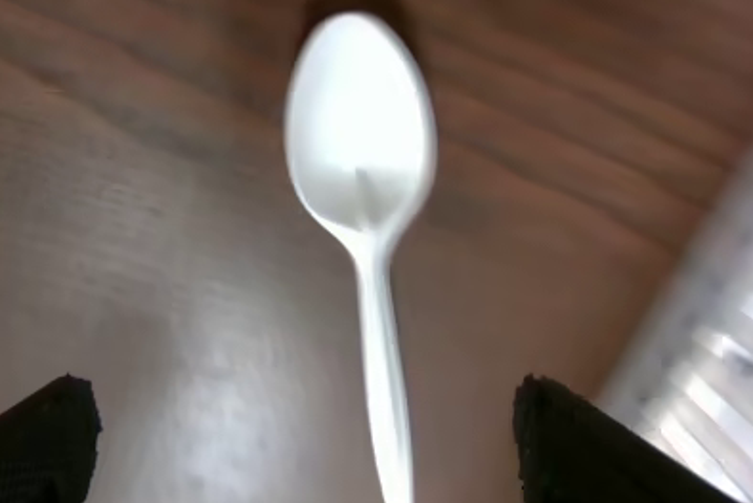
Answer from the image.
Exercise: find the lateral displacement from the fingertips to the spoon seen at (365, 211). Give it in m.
Roughly 0.019 m right.
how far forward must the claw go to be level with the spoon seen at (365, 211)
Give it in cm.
Looks like 8.2 cm.
